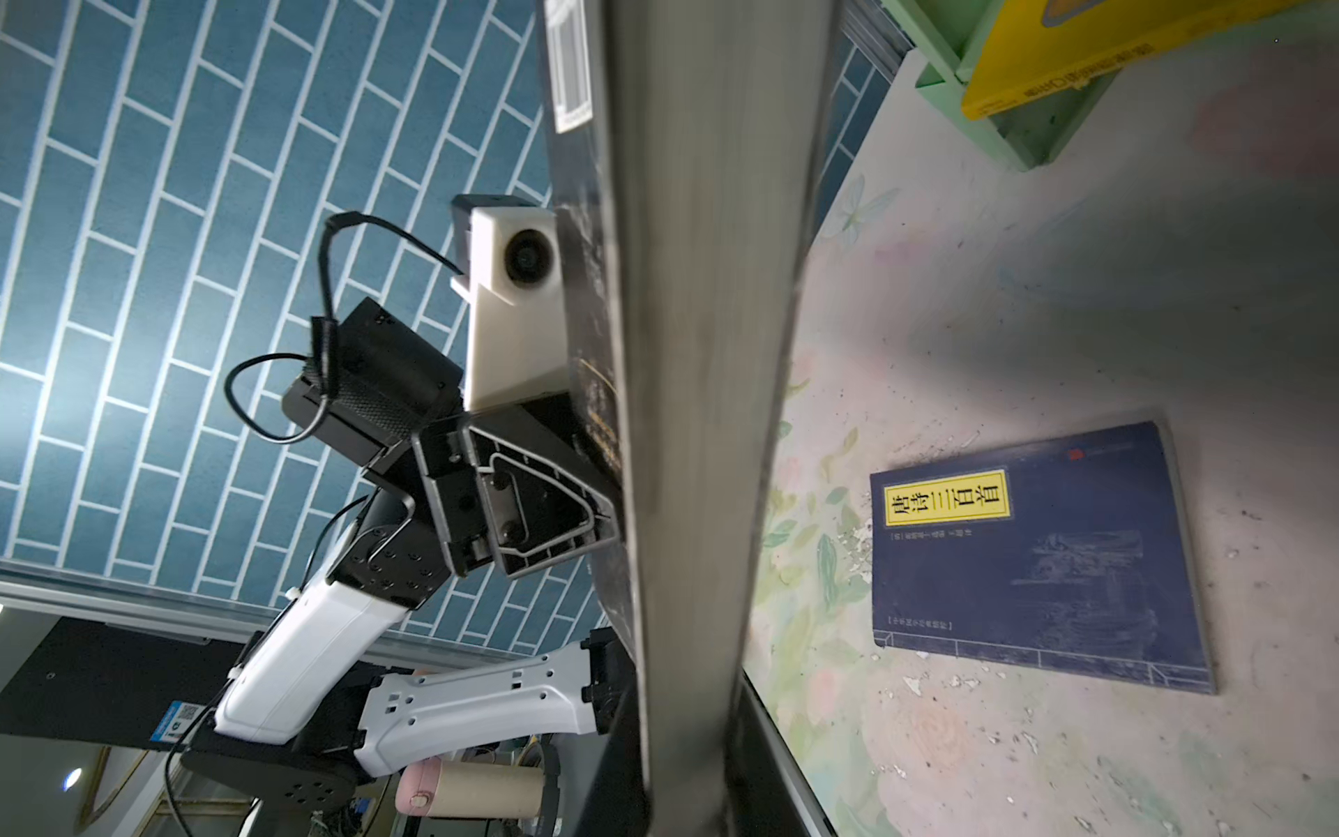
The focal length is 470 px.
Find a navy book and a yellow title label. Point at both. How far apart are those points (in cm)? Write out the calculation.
Navy book: pixel (1029, 542), depth ≈ 30.1 cm
Yellow title label: pixel (973, 495), depth ≈ 33.7 cm
Gap in the image plane ≈ 2.7 cm
Depth gap = 33.7 - 30.1 = 3.6 cm
Straight-line distance = sqrt(gap in the image plane^2 + depth gap^2) = sqrt(2.7^2 + 3.6^2) = 4.5 cm
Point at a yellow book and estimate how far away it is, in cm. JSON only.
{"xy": [1057, 42], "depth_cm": 25.8}
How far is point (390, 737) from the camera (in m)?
0.415
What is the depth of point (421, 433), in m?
0.235
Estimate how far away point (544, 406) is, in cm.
21.3
